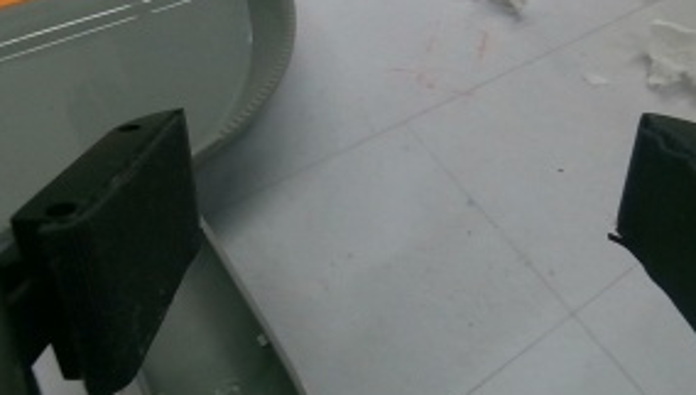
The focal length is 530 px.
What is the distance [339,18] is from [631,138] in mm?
136

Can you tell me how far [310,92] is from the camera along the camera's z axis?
21.6 centimetres

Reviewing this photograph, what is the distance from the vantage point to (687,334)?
0.164 metres

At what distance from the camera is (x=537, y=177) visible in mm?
197

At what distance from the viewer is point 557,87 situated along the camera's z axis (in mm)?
223

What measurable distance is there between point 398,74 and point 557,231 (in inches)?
3.61

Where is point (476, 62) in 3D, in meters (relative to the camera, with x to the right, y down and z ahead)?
(0.056, -0.059, 0.229)

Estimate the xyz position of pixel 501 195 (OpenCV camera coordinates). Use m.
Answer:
(0.056, -0.001, 0.192)

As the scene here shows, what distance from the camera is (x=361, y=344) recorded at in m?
0.162

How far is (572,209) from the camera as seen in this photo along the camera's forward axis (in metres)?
0.189

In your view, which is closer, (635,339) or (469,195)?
(635,339)

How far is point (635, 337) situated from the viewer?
164mm

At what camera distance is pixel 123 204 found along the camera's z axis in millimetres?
76

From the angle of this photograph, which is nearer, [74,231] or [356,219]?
[74,231]

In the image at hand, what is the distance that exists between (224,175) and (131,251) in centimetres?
11.7

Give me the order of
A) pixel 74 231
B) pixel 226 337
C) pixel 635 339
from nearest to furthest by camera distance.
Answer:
pixel 74 231
pixel 226 337
pixel 635 339

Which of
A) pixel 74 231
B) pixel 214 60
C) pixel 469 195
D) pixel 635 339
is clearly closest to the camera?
pixel 74 231

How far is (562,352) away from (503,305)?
0.022 metres

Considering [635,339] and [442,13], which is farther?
[442,13]

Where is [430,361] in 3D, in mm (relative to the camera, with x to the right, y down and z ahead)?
(25, 49, 159)

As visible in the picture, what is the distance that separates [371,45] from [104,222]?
18.1 centimetres

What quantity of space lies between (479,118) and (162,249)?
0.155 m

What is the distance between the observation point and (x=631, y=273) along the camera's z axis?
0.176 m
